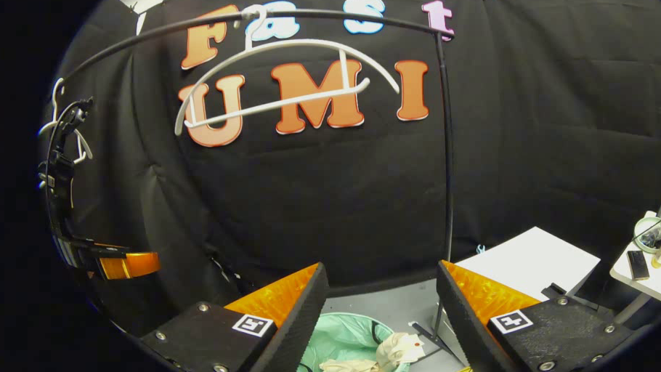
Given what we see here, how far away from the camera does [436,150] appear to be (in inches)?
41.05

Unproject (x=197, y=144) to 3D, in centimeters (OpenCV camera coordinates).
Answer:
(-62.3, -19.1, 91.6)

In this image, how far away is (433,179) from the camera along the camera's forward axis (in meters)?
1.099

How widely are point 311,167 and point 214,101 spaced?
1.806ft

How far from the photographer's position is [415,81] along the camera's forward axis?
0.903m

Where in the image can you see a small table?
[655, 280]

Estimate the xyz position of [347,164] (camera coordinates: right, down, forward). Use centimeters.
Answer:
(7.5, -10.7, 101.5)

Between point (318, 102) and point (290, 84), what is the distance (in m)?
0.147

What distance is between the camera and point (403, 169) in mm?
1057

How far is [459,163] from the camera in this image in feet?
3.613

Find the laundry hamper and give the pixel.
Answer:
[340,344]

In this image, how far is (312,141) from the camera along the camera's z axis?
0.960 m

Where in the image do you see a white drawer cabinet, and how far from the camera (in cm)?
[536,260], 50.9 cm

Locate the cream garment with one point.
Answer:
(365, 369)

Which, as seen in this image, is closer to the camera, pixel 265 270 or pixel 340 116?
pixel 340 116

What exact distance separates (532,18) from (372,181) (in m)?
1.417

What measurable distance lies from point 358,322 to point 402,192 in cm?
72.2

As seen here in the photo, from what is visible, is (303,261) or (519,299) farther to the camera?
(303,261)

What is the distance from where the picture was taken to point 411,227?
1192mm

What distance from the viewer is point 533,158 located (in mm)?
896

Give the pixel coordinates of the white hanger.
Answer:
(282, 86)
